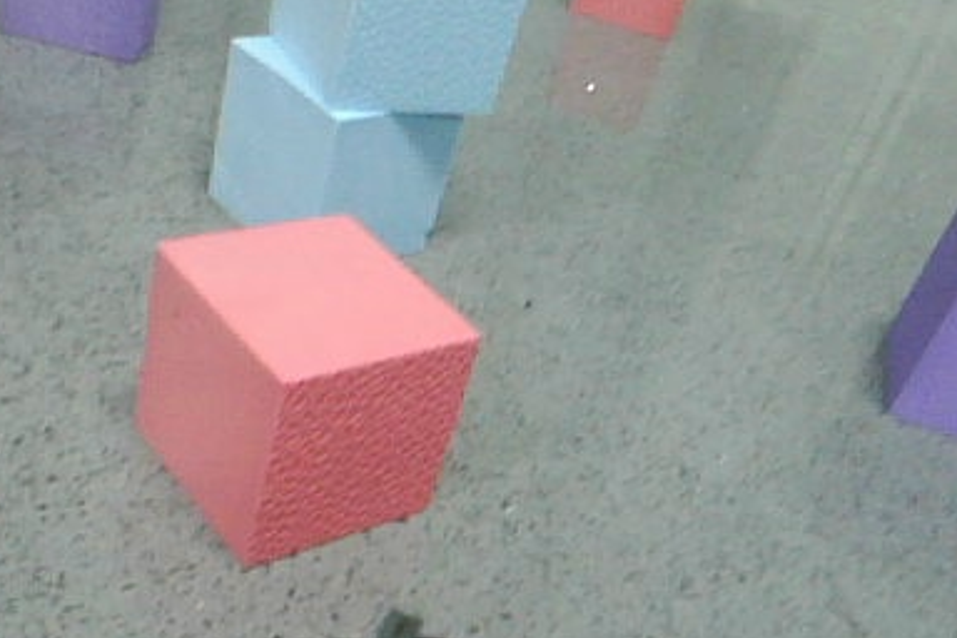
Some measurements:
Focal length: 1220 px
The physical width of the pink cube at pixel (305, 367) comes out to 9.2 cm.
Seen from the camera, the pink cube at pixel (305, 367) lies at a depth of 27.9 cm.
